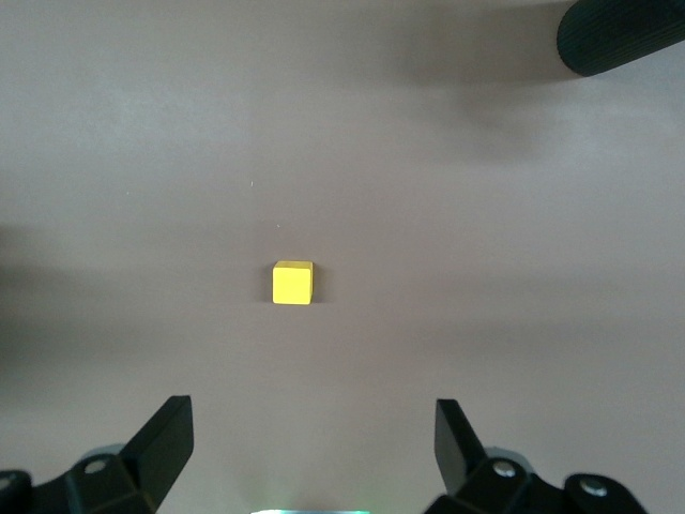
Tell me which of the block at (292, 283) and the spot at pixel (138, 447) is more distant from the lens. block at (292, 283)
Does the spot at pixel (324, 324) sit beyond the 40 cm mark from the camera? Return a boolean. True
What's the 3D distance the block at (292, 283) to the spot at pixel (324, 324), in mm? 97
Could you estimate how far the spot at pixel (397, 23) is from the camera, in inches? 20.9
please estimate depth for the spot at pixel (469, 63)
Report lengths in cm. 54.0
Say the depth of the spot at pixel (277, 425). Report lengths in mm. 637
